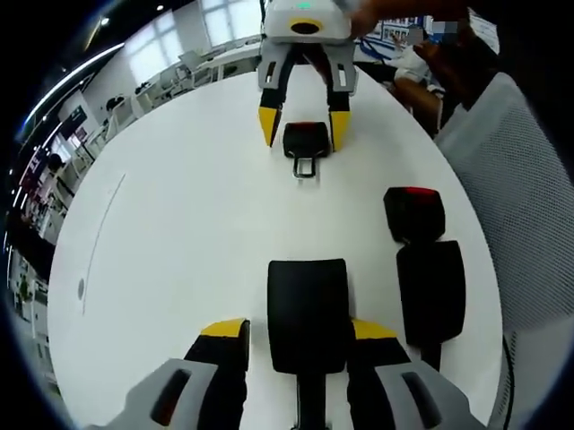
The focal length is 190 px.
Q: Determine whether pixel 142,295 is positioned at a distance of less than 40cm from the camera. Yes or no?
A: Yes.
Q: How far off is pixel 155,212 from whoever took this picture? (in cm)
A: 20.5
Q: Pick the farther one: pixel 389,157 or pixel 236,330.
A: pixel 389,157
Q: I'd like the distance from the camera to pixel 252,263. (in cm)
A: 15.9
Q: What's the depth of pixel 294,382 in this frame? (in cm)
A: 11.0
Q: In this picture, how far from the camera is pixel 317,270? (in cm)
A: 12.0
